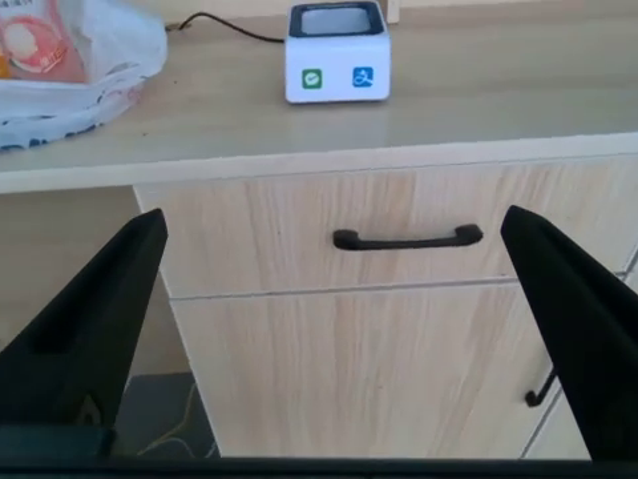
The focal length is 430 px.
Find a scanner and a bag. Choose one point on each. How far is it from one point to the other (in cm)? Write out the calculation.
Scanner: at (338, 67), depth ≈ 39.2 cm
Bag: at (28, 108), depth ≈ 36.5 cm
Offset across the image ≈ 26.8 cm
Depth offset = 39.2 - 36.5 = 2.7 cm
Distance = sqrt(offset across the image^2 + depth offset^2) = sqrt(26.8^2 + 2.7^2) = 26.9 cm
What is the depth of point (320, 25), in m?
0.412
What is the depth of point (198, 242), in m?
0.396
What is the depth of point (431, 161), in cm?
35.4
